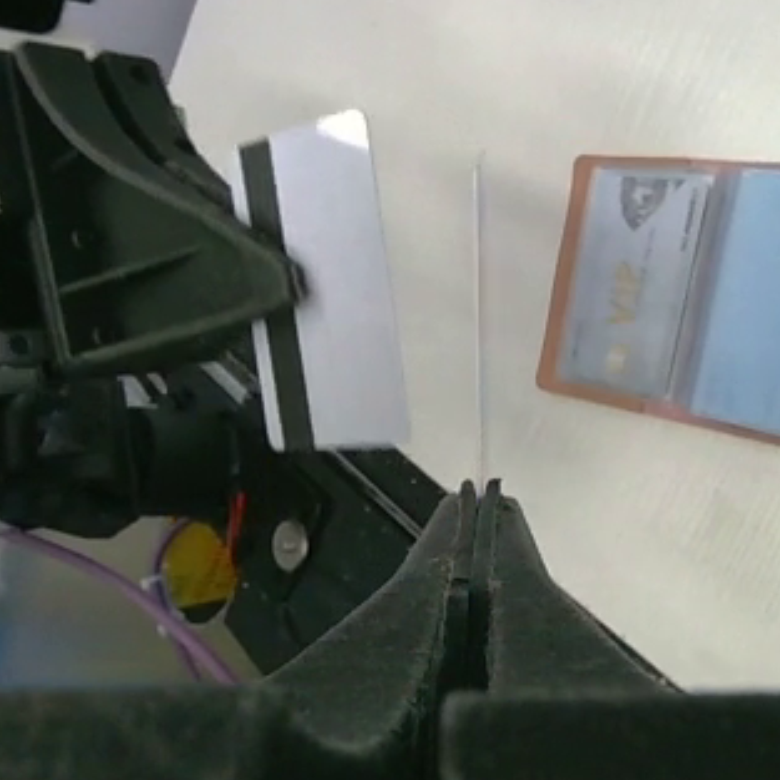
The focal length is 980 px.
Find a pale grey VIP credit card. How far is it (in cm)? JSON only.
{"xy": [646, 210], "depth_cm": 39.9}
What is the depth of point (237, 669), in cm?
56.6
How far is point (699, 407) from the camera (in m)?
0.37
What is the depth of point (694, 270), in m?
0.38
